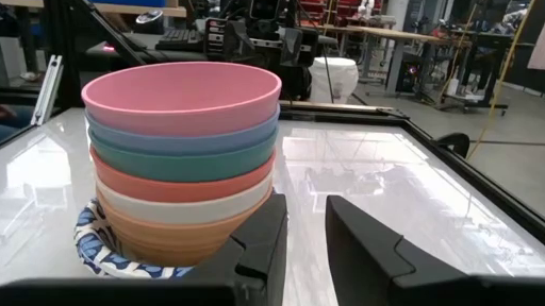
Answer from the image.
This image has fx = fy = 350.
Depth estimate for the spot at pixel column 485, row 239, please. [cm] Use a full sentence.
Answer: The spot at pixel column 485, row 239 has a depth from the camera of 44.0 centimetres.
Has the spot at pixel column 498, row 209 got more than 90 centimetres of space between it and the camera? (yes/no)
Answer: no
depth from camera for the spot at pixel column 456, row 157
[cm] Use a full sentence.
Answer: From where the picture was taken, the spot at pixel column 456, row 157 is about 64.1 centimetres away.
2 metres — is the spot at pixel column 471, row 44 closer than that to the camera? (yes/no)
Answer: no
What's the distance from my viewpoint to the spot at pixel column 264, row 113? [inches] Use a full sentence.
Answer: The spot at pixel column 264, row 113 appears at a camera distance of 9.5 inches.
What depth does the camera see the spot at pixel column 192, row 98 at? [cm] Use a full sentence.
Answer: From the lens, the spot at pixel column 192, row 98 is about 33.9 centimetres away.
